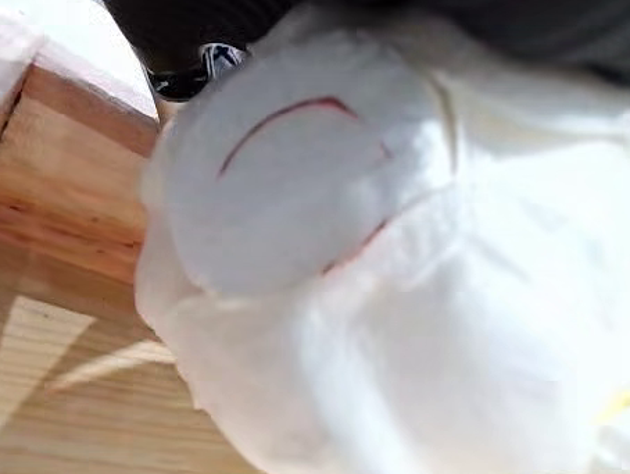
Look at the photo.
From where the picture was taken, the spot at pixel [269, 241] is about 64 millimeters away.
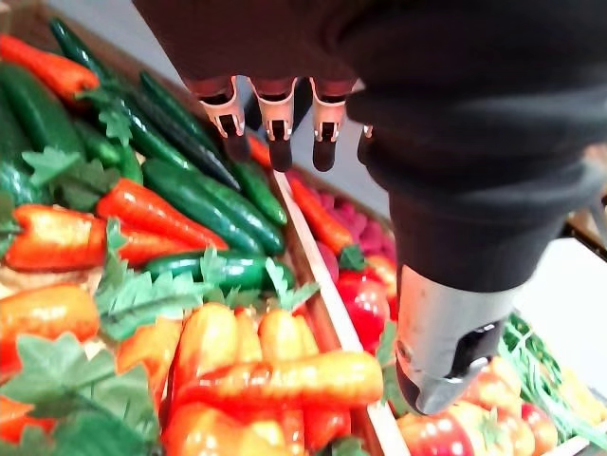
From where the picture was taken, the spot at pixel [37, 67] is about 344 millimeters away.
